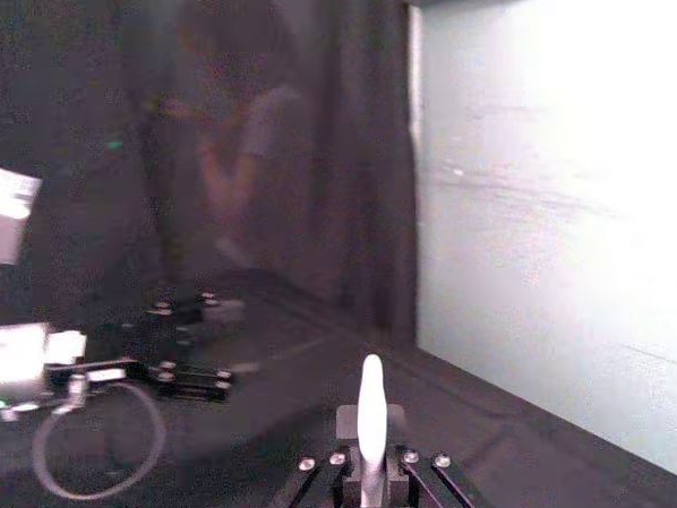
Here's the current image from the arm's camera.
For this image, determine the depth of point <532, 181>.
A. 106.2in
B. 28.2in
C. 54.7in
B
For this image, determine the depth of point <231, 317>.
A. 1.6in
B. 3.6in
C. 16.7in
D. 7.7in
C
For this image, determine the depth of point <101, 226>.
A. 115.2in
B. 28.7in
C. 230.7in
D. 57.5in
B
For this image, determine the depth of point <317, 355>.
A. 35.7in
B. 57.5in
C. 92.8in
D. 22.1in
D
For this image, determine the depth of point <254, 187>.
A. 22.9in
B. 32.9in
B
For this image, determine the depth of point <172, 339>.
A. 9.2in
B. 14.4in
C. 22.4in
B
